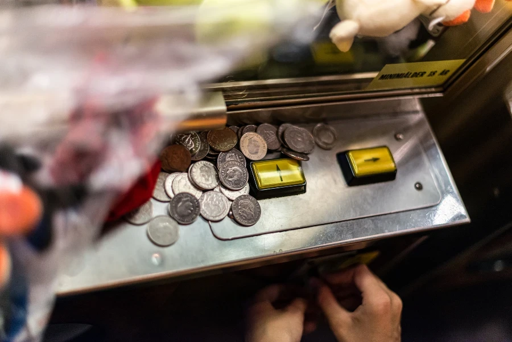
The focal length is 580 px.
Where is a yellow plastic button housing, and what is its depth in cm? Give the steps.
Position in the image: (277, 178)
Endpoints: (252, 178), (305, 178)
Span in pixels = 305 − 252 = 53 px
Physical span ≈ 4.3 cm
Distance = focal length × physical span ÷ span in pixels = 580 × 4.3 ÷ 53 = 47.1 cm
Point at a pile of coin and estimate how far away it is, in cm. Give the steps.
Position in the image: (221, 174)
Endpoints: (128, 220), (326, 125)
Span in pixels = √((326 − 128)² + (220 − 125)²) = 220 px
Physical span ≈ 17.7 cm
Distance = focal length × physical span ÷ span in pixels = 580 × 17.7 ÷ 220 = 46.7 cm
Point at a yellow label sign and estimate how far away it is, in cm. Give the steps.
Position in the image: (415, 74)
Endpoints: (366, 88), (464, 60)
Span in pixels = √((464 − 366)² + (88 − 60)²) = 102 px
Physical span ≈ 9.0 cm
Distance = focal length × physical span ÷ span in pixels = 580 × 9.0 ÷ 102 = 51.2 cm
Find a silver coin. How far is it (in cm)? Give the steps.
Position in the image: (163, 231)
Endpoints: (147, 227), (179, 235)
Span in pixels = √((179 − 147)² + (235 − 227)²) = 33 px
Physical span ≈ 2.5 cm
Distance = focal length × physical span ÷ span in pixels = 580 × 2.5 ÷ 33 = 43.9 cm
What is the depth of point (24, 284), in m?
0.379
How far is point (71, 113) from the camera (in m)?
0.375
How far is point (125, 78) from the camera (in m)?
0.390
